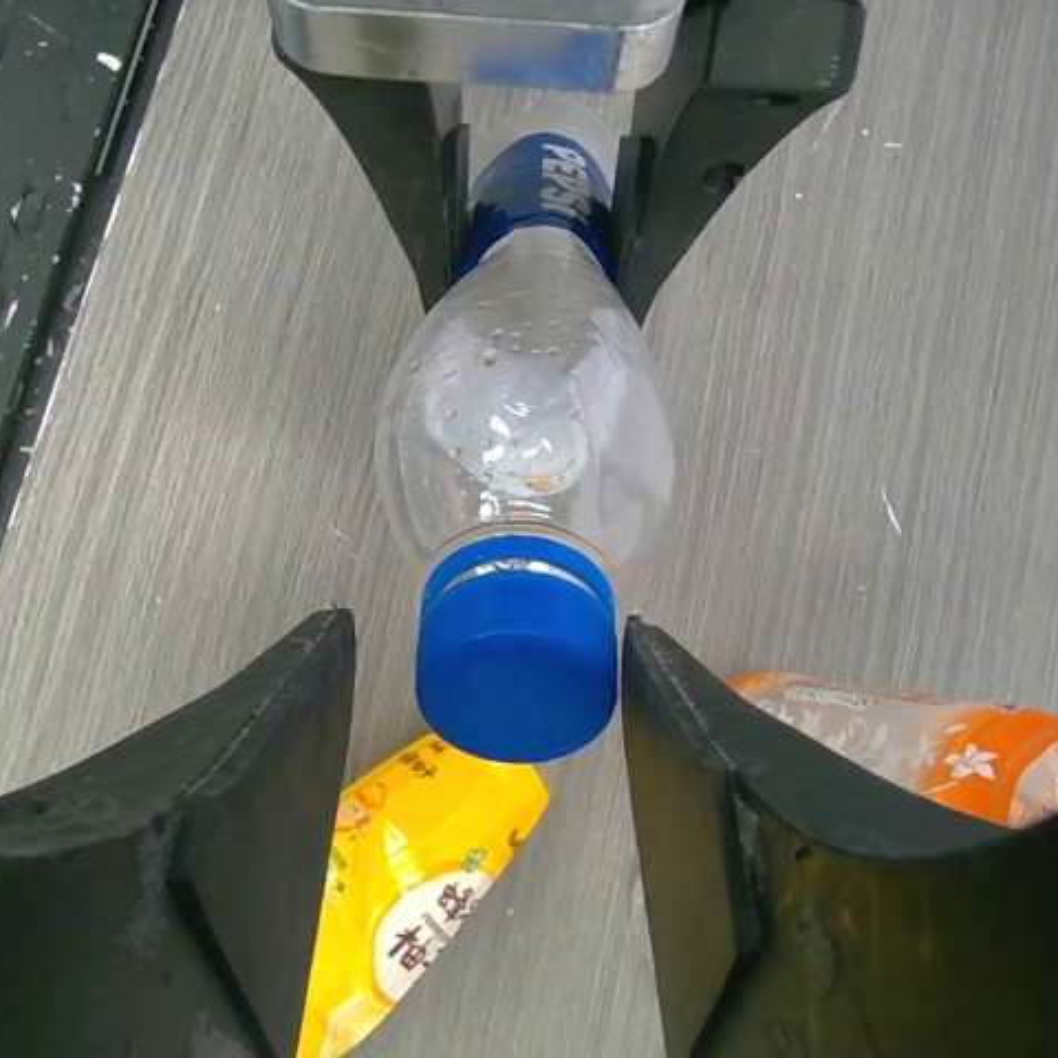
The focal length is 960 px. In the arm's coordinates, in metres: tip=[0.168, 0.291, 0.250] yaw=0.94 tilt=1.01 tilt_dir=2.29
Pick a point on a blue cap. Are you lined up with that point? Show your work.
Blue cap: pixel (519, 644)
Where the gripper would land, going straight down: (481, 639)
Error right in the image ≈ -0.001 m
Error up in the image ≈ -0.001 m
Image right, in the arm's axes = (cos(yaw), sin(yaw)) = (cos(0.94), sin(0.94)) = (0.590, 0.808)
Image up, in the arm's axes = (-sin(yaw), cos(yaw)) = (-0.808, 0.590)
Move = error right × image right + error up × image up = -0.001 × (0.590, 0.808) + (-0.001) × (-0.808, 0.590) = (0.000, -0.001) m
New position = tip + move = (0.168, 0.291) + (0.000, -0.001) = (0.168, 0.290) m
Length of the move = √(0.000² + (-0.001)²) = 0.001 m
Lined up (within 0.02 m)? 0.001 < 0.02, so yes
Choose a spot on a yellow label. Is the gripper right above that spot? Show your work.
Yellow label: pixel (439, 814)
Where the gripper would land, going straight down: (481, 639)
Error right in the image ≈ 0.048 m (measured parallel to the ground, though from here the point appears left of the landing spot)
Error up in the image ≈ -0.065 m
Image right, in the arm's axes = (cos(yaw), sin(yaw)) = (cos(0.94), sin(0.94)) = (0.590, 0.808)
Image up, in the arm's axes = (-sin(yaw), cos(yaw)) = (-0.808, 0.590)
Move = error right × image right + error up × image up = 0.048 × (0.590, 0.808) + (-0.065) × (-0.808, 0.590) = (0.081, 0.000) m
New position = tip + move = (0.168, 0.291) + (0.081, 0.000) = (0.249, 0.291) m
Length of the move = √(0.081² + 0.000²) = 0.081 m
Lined up (within 0.02 m)? 0.081 ≥ 0.02, so no
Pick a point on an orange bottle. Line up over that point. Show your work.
Orange bottle: pixel (992, 759)
Where the gripper would land, going straight down: (481, 639)
Error right in the image ≈ 0.174 m
Error up in the image ≈ -0.035 m
Image right, in the arm's axes = (cos(yaw), sin(yaw)) = (cos(0.94), sin(0.94)) = (0.590, 0.808)
Image up, in the arm's axes = (-sin(yaw), cos(yaw)) = (-0.808, 0.590)
Move = error right × image right + error up × image up = 0.174 × (0.590, 0.808) + (-0.035) × (-0.808, 0.590) = (0.131, 0.120) m
New position = tip + move = (0.168, 0.291) + (0.131, 0.120) = (0.299, 0.411) m
Length of the move = √(0.131² + 0.120²) = 0.178 m
Lined up to begin with (within 0.02 m)? 0.178 ≥ 0.02, so no
